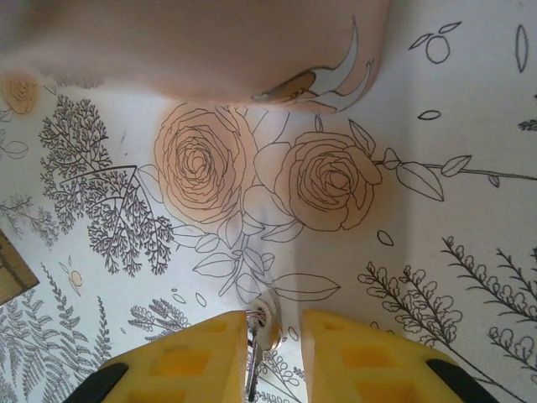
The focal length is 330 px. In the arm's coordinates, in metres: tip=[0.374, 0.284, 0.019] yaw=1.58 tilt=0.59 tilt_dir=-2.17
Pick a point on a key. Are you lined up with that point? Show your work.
Key: pixel (257, 336)
Going straight down, the gripper lands at: (282, 318)
Offset right in the image ≈ -0.009 m
Offset up in the image ≈ -0.008 m
Image right, in the arm's axes = (cos(yaw), sin(yaw)) = (cos(1.58), sin(1.58)) = (-0.009, 1.000)
Image up, in the arm's axes = (-sin(yaw), cos(yaw)) = (-1.000, -0.009)
Move = offset right * image right + offset up * image up = -0.009 * (-0.009, 1.000) + (-0.008) * (-1.000, -0.009) = (0.008, -0.009) m
Target = tip + move = (0.374, 0.284) + (0.008, -0.009) = (0.382, 0.275) m
Length of the move = sqrt(0.008^2 + (-0.009)^2) = 0.012 m
Lined up (within 0.02 m)? 0.012 < 0.02, so yes
